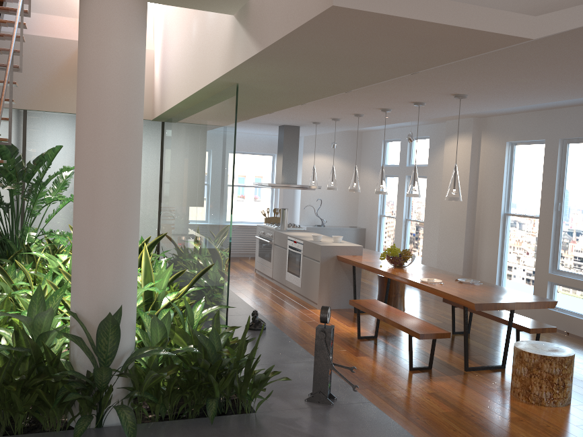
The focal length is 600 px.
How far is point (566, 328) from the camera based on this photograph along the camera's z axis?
7128 millimetres

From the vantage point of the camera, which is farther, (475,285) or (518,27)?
(475,285)

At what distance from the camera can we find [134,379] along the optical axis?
9.90 ft

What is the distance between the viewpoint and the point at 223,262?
412 cm

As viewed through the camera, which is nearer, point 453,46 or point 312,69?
point 453,46

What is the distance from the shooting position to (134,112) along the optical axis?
9.88ft

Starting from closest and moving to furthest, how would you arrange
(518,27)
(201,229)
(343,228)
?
(518,27) < (201,229) < (343,228)

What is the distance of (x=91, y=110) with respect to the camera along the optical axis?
293 centimetres

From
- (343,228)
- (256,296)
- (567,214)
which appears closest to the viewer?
(567,214)

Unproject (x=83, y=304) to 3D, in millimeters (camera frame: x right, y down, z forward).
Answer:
(-1034, 429, 2997)

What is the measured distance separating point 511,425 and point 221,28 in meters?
3.35

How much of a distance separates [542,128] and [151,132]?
4.93 m

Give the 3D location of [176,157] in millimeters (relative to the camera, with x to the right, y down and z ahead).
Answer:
(-1203, -639, 6251)

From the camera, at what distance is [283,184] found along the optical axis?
9.56 meters

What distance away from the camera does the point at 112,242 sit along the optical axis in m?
2.98

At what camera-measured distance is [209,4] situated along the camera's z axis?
323cm

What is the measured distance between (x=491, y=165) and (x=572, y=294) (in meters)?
2.23

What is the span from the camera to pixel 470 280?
6038mm

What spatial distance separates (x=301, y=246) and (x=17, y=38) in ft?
14.2

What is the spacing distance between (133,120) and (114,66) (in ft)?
0.89

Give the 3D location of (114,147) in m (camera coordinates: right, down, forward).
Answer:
(-0.87, -0.35, 2.95)

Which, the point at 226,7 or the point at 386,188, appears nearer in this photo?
the point at 226,7

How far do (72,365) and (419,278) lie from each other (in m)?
3.94
